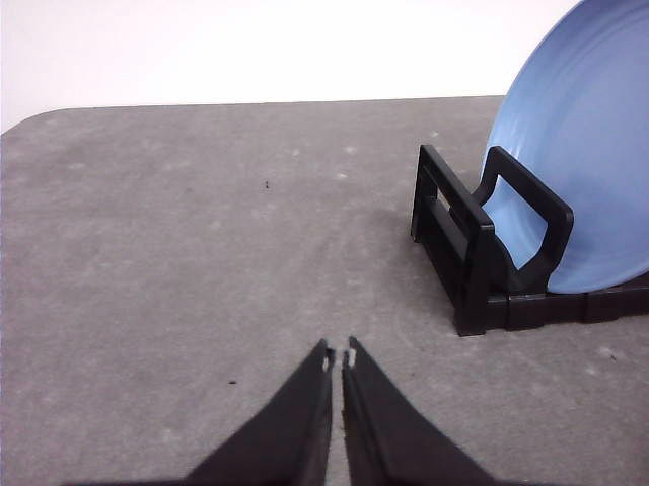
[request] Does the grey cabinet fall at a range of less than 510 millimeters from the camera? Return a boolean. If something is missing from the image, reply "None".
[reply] None
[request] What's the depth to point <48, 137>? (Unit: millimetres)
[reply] approx. 588 millimeters
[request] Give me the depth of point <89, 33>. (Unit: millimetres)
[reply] approx. 638 millimeters
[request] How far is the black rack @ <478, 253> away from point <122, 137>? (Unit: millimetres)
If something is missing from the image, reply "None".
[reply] approx. 501 millimeters
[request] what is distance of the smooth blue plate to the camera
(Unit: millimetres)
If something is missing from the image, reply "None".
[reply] approx. 317 millimeters
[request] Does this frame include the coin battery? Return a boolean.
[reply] false
